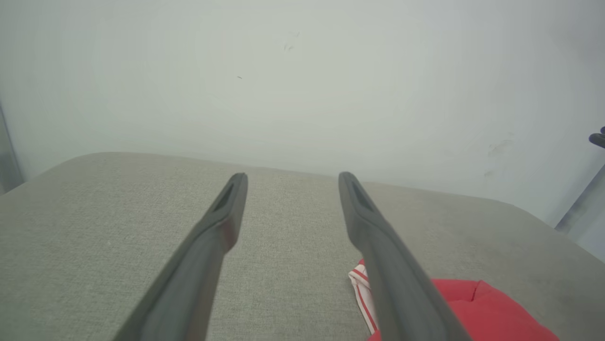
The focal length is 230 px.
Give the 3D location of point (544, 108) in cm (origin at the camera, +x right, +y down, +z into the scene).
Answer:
(77.5, -17.1, 69.9)

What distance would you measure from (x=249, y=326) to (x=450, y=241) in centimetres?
33.6

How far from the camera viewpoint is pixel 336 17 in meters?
0.55

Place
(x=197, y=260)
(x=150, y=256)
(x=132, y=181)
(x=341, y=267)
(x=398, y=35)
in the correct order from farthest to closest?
(x=398, y=35), (x=132, y=181), (x=341, y=267), (x=150, y=256), (x=197, y=260)

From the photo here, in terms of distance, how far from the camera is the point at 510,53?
62.0 centimetres

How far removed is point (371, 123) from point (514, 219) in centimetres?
40.4

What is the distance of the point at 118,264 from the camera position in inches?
9.07

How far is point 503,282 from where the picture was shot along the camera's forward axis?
0.31 metres

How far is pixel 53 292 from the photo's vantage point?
0.19 metres

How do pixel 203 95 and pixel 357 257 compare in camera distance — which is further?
pixel 203 95

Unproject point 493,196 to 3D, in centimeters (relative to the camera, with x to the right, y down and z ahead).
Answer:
(69.9, 12.5, 82.3)

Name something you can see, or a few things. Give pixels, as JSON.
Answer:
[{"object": "red cloth", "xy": [478, 308]}]

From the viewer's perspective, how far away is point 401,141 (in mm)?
695

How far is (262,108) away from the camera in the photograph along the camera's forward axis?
0.61 meters

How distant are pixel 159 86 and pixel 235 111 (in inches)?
7.54

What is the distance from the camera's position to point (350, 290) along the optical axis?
10.11 inches

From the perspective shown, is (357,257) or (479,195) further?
(479,195)

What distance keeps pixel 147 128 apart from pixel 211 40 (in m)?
0.28
